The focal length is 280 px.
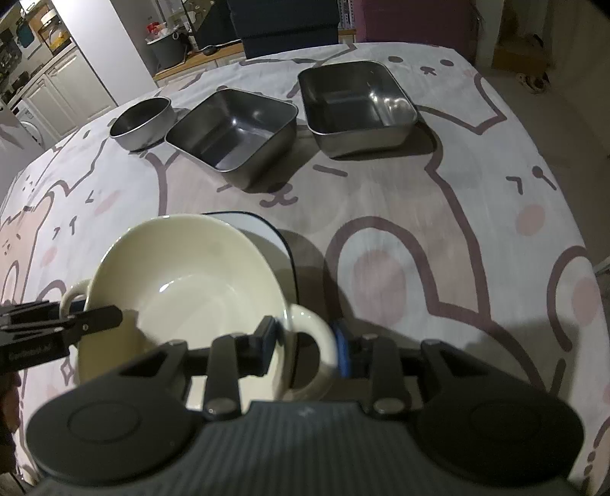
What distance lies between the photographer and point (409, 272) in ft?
0.702

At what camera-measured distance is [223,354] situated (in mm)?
82

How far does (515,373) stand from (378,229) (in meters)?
0.170

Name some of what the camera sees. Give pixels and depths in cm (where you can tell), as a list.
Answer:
- square steel tray (236, 133): 31.6 cm
- round steel bowl (142, 120)

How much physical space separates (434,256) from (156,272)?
0.223 meters

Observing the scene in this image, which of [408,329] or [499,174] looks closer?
[408,329]

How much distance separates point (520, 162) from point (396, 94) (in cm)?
16.1

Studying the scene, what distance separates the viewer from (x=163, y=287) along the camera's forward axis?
0.204m

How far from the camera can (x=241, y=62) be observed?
0.404m

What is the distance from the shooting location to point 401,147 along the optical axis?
26.7cm

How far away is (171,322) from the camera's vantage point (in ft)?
0.638

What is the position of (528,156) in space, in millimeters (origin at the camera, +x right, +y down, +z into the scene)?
(261, -121, 239)

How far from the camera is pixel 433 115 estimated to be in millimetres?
282

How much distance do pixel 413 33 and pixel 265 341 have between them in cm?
191.4

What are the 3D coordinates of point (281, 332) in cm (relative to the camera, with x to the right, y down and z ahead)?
(-1.2, 3.5, 13.5)

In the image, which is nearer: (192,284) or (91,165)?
(192,284)

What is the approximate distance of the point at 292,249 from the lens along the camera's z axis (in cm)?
23.8

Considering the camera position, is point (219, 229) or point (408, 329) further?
point (408, 329)
